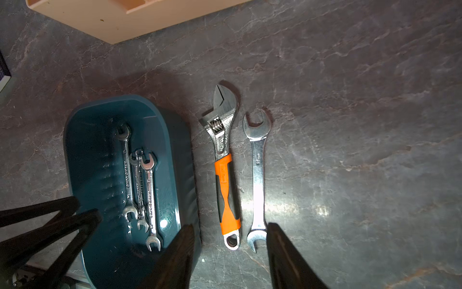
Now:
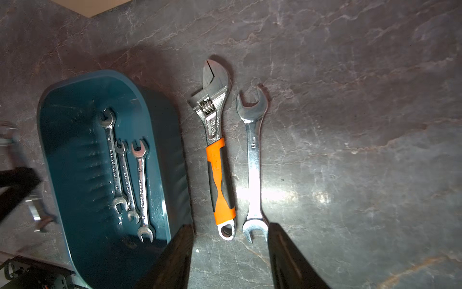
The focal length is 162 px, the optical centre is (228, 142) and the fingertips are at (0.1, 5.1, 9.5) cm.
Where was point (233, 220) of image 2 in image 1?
[238, 231]
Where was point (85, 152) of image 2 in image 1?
[100, 163]
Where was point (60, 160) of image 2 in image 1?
[79, 171]
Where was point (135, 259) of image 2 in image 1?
[142, 268]
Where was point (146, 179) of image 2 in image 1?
[154, 190]
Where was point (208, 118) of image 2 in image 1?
[217, 136]
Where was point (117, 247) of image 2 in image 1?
[124, 256]
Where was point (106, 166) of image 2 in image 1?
[119, 177]
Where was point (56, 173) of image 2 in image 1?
[75, 183]
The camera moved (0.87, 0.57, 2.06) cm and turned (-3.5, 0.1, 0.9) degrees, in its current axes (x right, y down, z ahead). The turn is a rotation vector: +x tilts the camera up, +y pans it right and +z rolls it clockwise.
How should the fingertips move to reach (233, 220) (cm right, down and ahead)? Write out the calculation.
Same point in image 1: (238, 231)
Lens distortion: small
Corrected for the turn = (238, 231) rotated by (3.5, -0.1, -0.9) degrees = (239, 218)
Shift in x = 239 − 233 = 6 px, too small to triangulate
Depth by eye ≈ 20.0 cm
Right of the camera ≈ 0.7 cm
Down from the camera ≈ 9.0 cm
Offset = (right, down, depth) − fingertips = (0.7, 9.0, 20.0) − (0.1, 5.1, 9.5) = (0.6, 3.9, 10.5) cm
Between the fingers? no
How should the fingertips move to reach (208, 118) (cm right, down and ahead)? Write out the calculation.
Same point in image 1: (217, 136)
Lens distortion: small
Corrected for the turn = (217, 136) rotated by (3.5, -0.1, -0.9) degrees = (216, 126)
Shift in x = 216 − 208 = 8 px, too small to triangulate
Depth by eye ≈ 19.0 cm
Right of the camera ≈ -2.3 cm
Down from the camera ≈ -2.6 cm
Offset = (right, down, depth) − fingertips = (-2.3, -2.6, 19.0) − (0.1, 5.1, 9.5) = (-2.4, -7.7, 9.5) cm
Between the fingers? no
